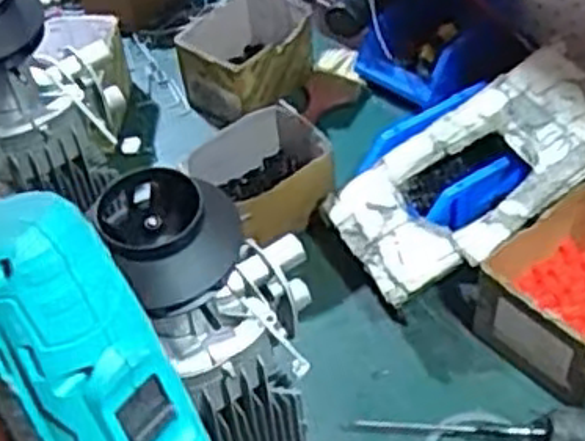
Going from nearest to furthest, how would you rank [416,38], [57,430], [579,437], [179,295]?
[57,430]
[179,295]
[579,437]
[416,38]

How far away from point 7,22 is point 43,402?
0.56 m

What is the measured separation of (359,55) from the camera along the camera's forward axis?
113.0 cm

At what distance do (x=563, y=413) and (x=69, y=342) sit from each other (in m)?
0.63

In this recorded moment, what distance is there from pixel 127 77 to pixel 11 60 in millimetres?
426

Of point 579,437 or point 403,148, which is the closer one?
point 579,437

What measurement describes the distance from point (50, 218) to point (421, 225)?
65.7 cm

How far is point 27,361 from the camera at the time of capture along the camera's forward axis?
0.25 metres

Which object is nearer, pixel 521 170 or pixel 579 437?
pixel 579 437

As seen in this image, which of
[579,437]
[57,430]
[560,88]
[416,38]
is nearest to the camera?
[57,430]

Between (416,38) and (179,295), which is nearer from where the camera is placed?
(179,295)

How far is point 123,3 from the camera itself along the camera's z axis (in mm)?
1313

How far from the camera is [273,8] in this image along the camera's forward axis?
1.16 m

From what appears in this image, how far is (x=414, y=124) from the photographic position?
977 millimetres

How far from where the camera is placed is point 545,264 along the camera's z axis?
892 millimetres

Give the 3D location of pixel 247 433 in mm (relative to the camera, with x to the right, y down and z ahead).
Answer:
(-36, 169, 719)

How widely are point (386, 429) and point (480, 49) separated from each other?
497 mm

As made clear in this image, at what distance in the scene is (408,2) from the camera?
1.09 metres

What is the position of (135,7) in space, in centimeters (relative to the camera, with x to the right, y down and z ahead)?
(-23.0, -31.2, 131.2)

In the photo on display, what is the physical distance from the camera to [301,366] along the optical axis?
27.14 inches

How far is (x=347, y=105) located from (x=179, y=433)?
2.859 feet

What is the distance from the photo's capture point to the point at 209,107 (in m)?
1.11

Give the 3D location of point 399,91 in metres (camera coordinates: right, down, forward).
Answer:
(0.129, -0.156, 1.099)
